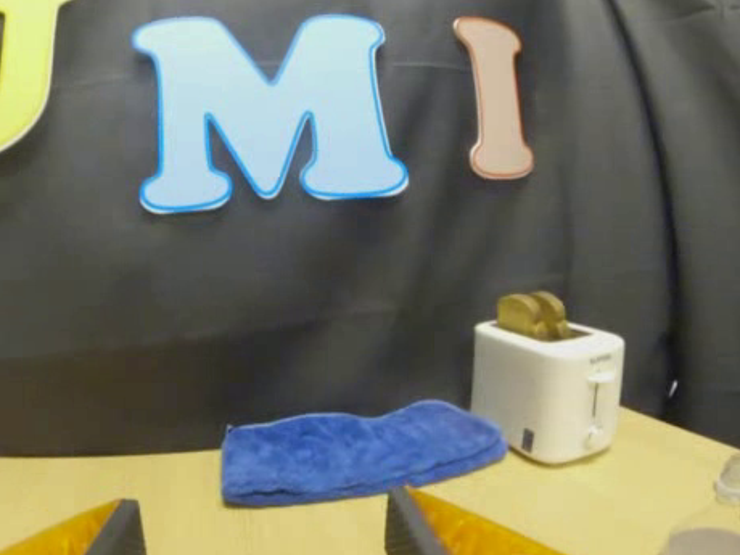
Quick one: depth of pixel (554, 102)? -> Around 83.6 cm.
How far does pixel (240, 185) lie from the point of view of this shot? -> Around 67.1 cm.
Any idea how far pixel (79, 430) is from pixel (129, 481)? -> Around 12.6 cm.
